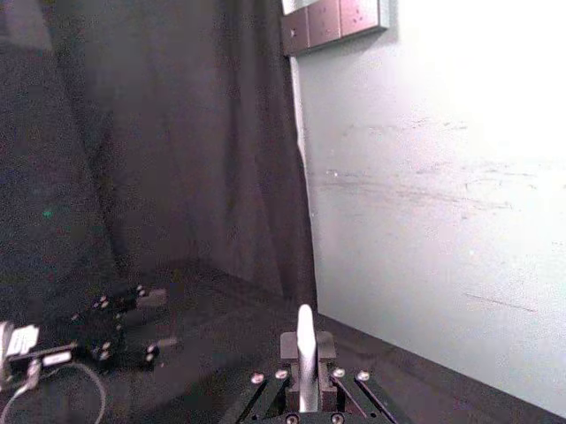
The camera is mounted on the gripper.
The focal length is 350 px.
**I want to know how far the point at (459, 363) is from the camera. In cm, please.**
Looks like 74.2 centimetres.

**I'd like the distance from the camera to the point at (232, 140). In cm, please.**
Around 86.5 centimetres.

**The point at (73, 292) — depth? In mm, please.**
It's roughly 755 millimetres from the lens.

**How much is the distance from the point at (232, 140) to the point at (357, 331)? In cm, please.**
The distance is about 55.6 centimetres.

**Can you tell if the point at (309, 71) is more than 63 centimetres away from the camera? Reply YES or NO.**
YES

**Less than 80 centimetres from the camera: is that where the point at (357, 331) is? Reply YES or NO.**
YES

